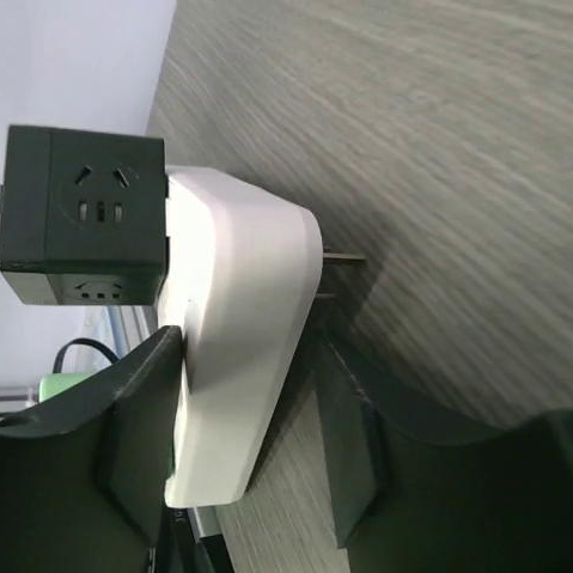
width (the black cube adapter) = 0.054 m
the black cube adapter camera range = 0.163 m
